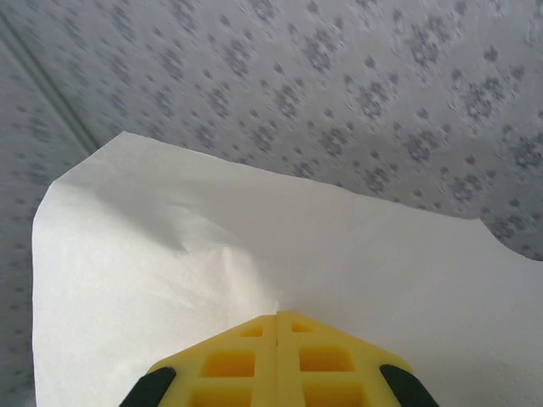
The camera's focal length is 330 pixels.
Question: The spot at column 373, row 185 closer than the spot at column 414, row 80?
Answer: No.

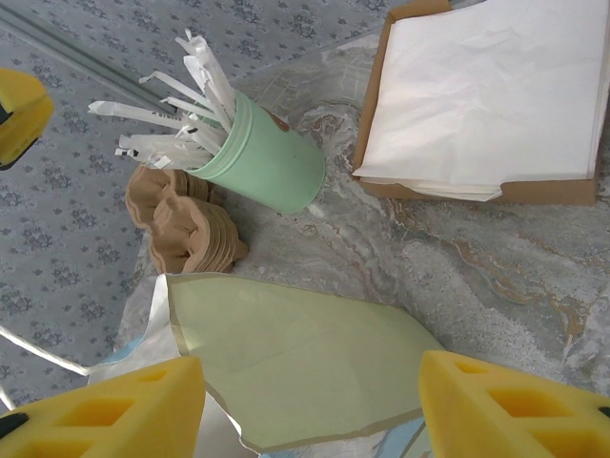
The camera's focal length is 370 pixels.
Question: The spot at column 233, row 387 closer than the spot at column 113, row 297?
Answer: Yes.

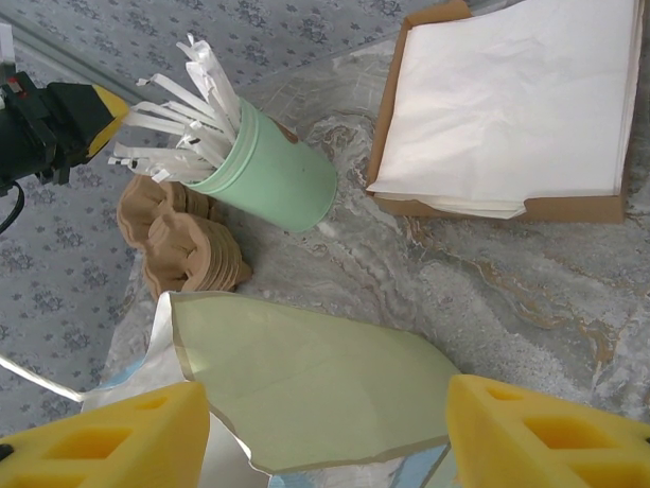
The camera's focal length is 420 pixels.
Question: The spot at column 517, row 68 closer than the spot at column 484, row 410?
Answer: No.

